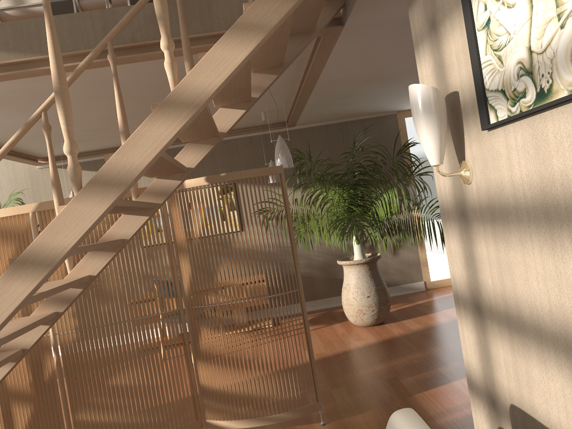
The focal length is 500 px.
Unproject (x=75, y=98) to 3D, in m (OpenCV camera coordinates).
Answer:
(-1.63, -0.90, 3.83)

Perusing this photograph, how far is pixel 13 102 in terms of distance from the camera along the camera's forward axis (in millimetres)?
3683

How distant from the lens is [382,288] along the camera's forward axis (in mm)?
5166

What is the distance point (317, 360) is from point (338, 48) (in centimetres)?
263

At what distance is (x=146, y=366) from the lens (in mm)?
2993

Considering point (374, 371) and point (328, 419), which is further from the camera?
point (374, 371)

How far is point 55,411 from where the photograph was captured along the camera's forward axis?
2927 millimetres

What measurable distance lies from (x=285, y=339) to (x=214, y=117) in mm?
3100

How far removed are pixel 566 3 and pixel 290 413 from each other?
2634 mm

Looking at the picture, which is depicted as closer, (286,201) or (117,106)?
(117,106)

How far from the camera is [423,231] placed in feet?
17.1

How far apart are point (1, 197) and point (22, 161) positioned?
2.64 feet

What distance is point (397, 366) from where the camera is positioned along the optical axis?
3.92 metres

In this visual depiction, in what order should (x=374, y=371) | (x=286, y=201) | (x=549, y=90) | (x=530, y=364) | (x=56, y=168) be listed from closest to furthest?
(x=549, y=90)
(x=530, y=364)
(x=56, y=168)
(x=286, y=201)
(x=374, y=371)

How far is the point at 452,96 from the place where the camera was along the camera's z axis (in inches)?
65.8

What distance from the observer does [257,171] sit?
3002mm

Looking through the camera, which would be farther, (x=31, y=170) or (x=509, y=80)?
(x=31, y=170)

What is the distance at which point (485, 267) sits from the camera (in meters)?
1.63

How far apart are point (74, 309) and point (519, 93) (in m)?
2.63

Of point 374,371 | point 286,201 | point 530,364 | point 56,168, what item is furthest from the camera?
point 374,371

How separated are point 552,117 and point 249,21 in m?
1.18

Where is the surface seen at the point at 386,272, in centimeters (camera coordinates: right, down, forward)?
(133, 77, 655)

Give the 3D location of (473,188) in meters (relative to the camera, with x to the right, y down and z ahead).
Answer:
(0.61, -0.08, 1.62)
